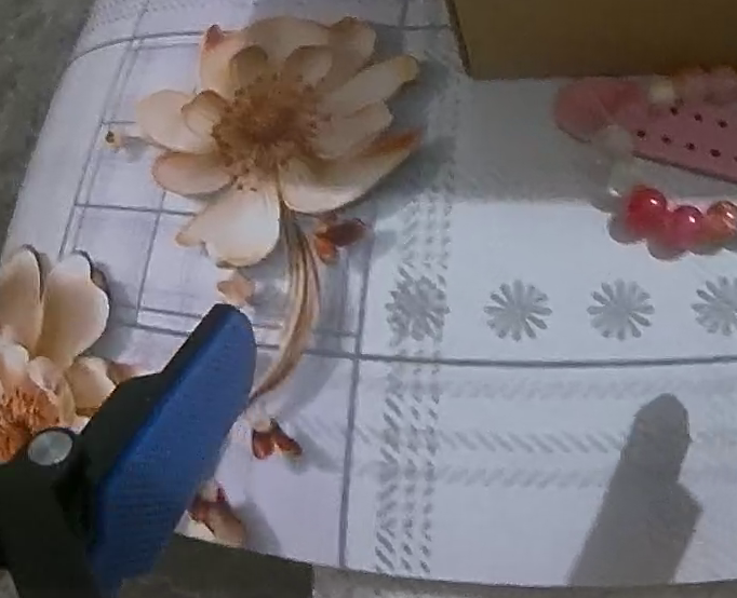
I want to know how far point <273, 456> is from the camera. Tell me briefly.
16.3 centimeters.
Which one is closer up, point <208, 445> or point <470, 162>? Tell me briefly.
The nearer one is point <208, 445>.
Give me the direct distance from point <686, 87> to point <470, 162>. Tell me briefly.
~6.1 centimeters
